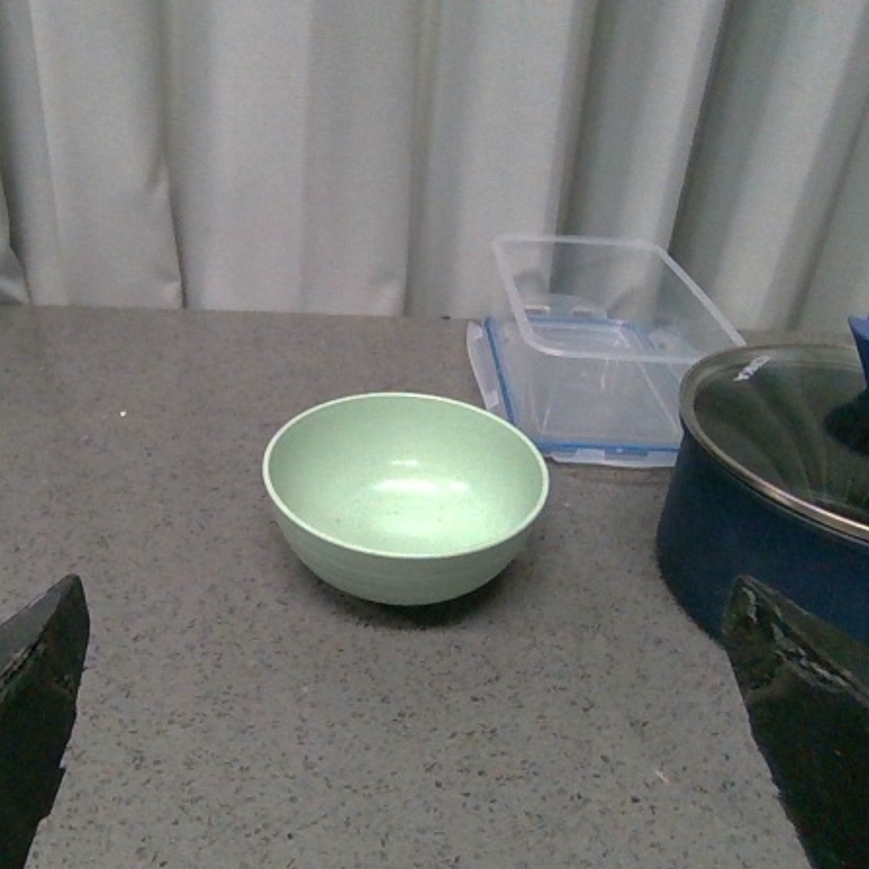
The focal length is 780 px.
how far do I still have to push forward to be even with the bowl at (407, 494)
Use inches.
Around 10.8 in
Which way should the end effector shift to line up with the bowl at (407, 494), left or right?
Right
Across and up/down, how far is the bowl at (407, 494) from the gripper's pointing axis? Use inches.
Right 1.4 in, down 7.0 in
